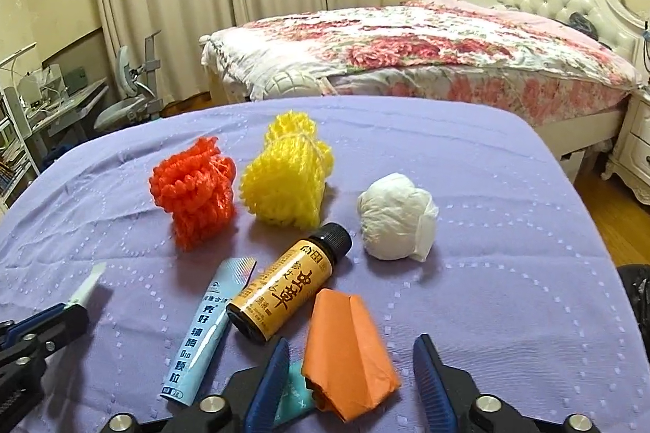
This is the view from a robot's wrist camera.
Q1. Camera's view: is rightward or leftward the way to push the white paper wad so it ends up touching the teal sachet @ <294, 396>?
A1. leftward

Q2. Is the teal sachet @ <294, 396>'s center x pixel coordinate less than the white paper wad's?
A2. yes

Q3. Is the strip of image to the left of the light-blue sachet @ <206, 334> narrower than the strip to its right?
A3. yes

